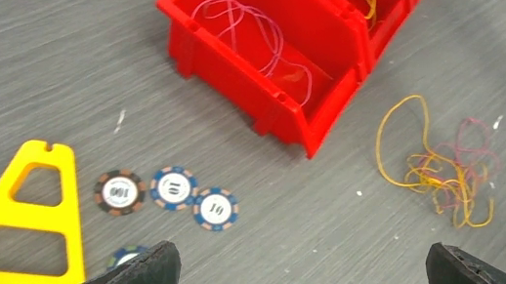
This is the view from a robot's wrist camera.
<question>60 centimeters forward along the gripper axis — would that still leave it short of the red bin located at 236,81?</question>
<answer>no</answer>
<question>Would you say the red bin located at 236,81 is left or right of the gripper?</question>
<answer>Pretty sure it's left.</answer>
